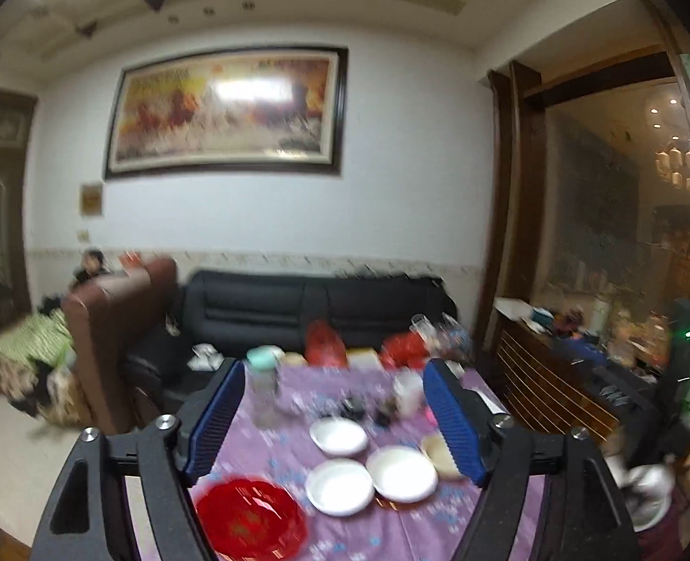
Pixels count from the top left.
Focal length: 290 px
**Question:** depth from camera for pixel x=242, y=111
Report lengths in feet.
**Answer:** Along the camera's viewing axis, pixel x=242, y=111 is 5.5 ft out.

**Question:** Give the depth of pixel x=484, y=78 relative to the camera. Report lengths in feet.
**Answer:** The distance from the camera to pixel x=484, y=78 is 5.6 ft.

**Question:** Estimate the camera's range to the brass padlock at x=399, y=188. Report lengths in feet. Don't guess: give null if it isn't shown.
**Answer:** null

